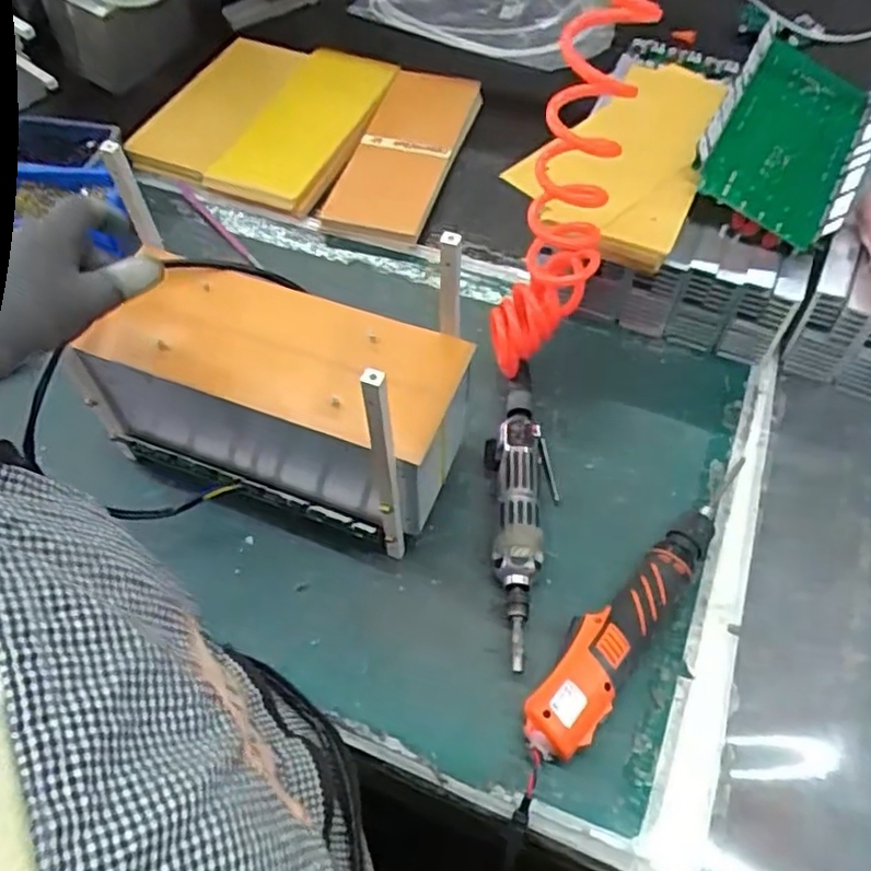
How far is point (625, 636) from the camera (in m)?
0.55
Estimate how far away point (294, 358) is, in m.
0.49
